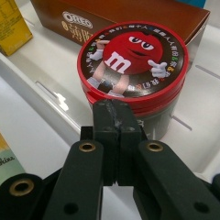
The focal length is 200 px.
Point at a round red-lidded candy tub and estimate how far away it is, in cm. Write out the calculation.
Location: (133, 69)
Endpoints: (78, 54), (180, 90)
Apparent size = √((180 − 78)² + (90 − 54)²) = 108 px
Real size ≈ 6.3 cm
Distance = focal length × real size / apparent size = 200 × 6.3 / 108 = 11.7 cm
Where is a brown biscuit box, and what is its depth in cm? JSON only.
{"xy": [119, 17], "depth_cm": 16.5}
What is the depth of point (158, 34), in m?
0.120
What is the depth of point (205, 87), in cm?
18.4
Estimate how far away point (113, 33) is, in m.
0.127
